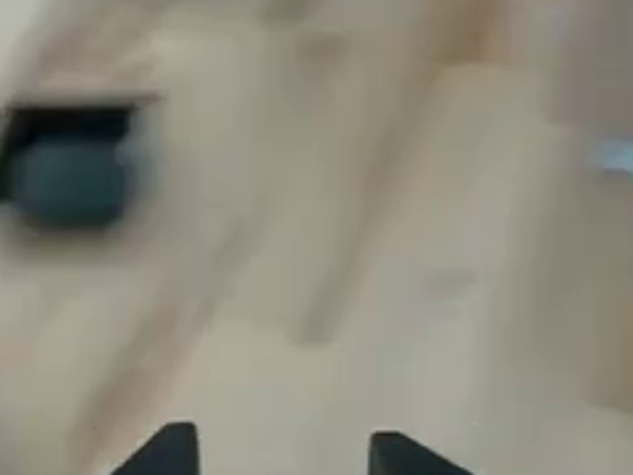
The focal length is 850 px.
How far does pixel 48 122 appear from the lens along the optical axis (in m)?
0.35

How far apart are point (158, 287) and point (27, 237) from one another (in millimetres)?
59

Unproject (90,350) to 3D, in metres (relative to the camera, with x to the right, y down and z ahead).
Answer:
(-0.080, 0.040, 0.291)

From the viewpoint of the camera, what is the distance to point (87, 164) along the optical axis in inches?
13.11

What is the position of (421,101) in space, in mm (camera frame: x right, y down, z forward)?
(42, -56, 370)

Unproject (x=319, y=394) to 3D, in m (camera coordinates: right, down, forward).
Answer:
(0.000, 0.053, 0.283)

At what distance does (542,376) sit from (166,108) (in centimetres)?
18.8

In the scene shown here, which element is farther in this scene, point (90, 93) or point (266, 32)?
point (266, 32)

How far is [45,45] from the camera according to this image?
0.39 metres

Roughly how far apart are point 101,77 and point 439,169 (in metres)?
0.15

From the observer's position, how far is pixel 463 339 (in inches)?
11.74

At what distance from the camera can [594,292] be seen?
1.024ft

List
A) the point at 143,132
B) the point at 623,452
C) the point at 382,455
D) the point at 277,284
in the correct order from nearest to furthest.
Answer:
the point at 382,455, the point at 623,452, the point at 277,284, the point at 143,132

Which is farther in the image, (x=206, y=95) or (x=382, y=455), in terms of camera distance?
(x=206, y=95)

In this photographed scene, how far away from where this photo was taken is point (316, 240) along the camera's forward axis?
1.062 ft

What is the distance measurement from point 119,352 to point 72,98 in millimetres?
132

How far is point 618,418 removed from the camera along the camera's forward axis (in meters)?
0.28

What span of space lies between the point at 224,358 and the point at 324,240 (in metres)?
0.06

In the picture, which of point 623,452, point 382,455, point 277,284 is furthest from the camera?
point 277,284

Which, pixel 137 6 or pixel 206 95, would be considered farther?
pixel 137 6

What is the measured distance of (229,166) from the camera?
34.6 centimetres

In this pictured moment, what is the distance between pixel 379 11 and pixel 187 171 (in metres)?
0.13

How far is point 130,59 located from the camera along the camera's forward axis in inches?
15.11
